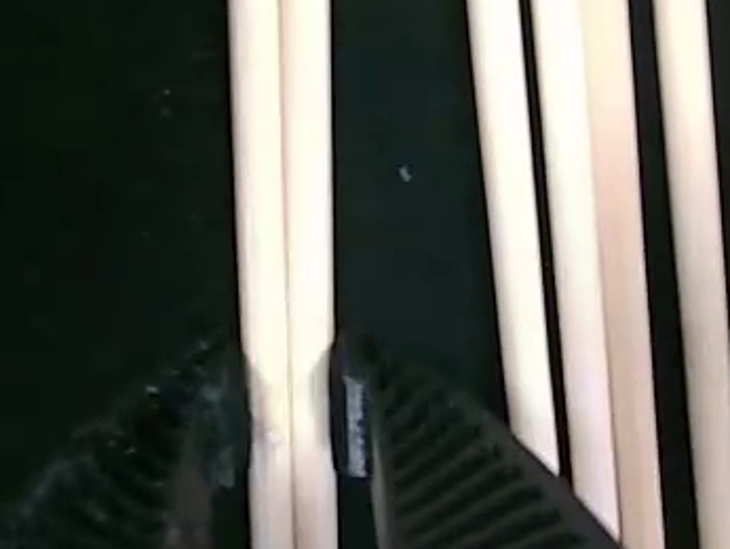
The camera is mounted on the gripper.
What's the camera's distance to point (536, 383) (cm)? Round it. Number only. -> 13
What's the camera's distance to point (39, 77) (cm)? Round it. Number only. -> 11
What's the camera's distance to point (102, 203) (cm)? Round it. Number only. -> 12
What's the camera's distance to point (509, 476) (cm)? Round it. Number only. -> 10
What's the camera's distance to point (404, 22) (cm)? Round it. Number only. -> 12
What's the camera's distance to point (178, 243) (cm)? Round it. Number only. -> 12
